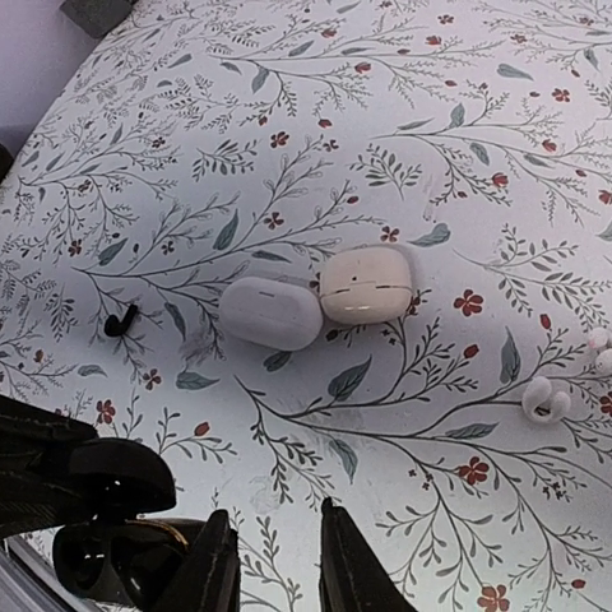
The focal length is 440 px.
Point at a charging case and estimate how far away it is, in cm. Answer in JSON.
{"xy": [268, 313], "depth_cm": 25.2}
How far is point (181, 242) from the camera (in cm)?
32.8
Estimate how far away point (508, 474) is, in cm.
19.5
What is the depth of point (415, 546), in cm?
19.7
